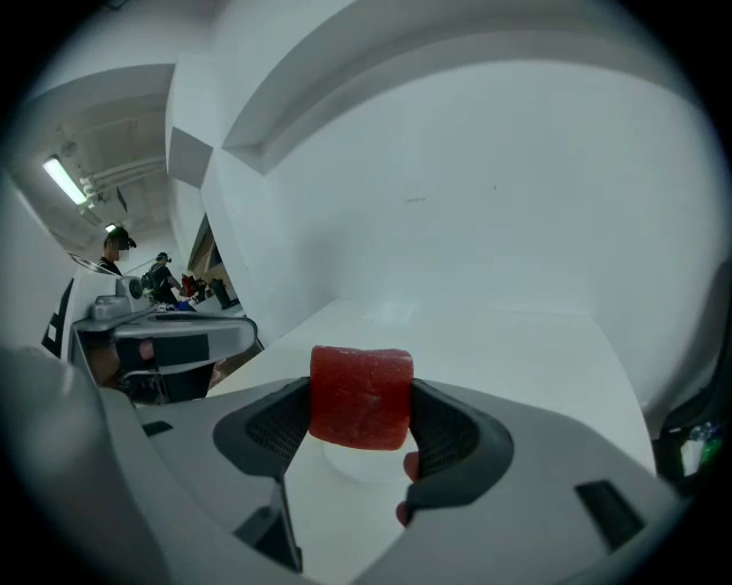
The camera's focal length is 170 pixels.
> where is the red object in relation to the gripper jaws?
between the two jaws
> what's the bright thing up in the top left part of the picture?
it's a long, lit ceiling light.
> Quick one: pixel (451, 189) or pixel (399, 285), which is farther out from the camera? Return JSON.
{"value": "pixel (399, 285)"}
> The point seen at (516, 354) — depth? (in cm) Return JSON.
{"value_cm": 24.7}
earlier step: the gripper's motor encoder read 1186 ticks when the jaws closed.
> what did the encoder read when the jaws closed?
it read 1186 ticks.
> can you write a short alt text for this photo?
fisheye view of a gripper holding a red object in front of a plain white surface and walls, with people in the background on the left.
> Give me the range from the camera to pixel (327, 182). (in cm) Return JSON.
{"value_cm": 44.5}
